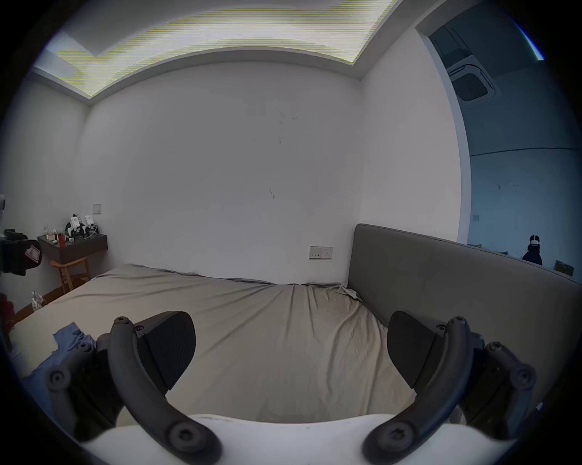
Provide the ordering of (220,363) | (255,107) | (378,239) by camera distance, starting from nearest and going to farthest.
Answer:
(220,363) → (378,239) → (255,107)

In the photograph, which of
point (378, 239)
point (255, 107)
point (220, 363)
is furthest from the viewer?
point (255, 107)

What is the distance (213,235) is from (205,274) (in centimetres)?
31.8

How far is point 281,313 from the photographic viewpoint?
88.0 cm

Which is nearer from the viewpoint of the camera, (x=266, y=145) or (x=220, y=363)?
(x=220, y=363)

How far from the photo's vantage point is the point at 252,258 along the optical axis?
4.035 ft

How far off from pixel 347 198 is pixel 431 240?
2.545 feet

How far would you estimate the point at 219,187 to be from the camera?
1130mm

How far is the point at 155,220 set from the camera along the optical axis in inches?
42.87

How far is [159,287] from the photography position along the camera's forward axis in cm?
89.4

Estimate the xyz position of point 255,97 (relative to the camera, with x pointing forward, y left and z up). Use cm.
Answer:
(105.4, 27.1, 105.0)

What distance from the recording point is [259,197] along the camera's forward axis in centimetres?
117.7

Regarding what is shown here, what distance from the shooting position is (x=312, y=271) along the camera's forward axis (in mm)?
1300

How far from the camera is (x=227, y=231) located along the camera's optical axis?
3.870ft

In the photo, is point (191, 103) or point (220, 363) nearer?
point (220, 363)

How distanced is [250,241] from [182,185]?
2.214 ft

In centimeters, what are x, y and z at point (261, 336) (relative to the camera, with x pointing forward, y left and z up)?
(67.1, 13.1, -46.1)

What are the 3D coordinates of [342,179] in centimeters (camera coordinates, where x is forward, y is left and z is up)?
(122.8, -39.1, 40.1)

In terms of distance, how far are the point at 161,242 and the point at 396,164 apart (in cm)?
176.7

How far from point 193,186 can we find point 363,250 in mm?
1297

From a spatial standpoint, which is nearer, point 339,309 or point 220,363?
point 220,363

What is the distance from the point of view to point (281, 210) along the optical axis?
3.964 feet

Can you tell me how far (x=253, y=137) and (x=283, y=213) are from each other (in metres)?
0.606
